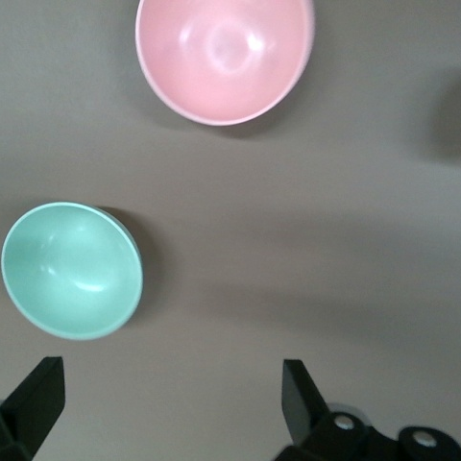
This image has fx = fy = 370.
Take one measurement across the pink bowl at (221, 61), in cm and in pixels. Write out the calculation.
Physical size ≈ 13.0 cm
Edges: (140, 62), (305, 62)
Apparent size = 305 − 140 = 165 px
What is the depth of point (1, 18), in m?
0.35
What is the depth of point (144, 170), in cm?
37.2
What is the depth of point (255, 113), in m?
0.30
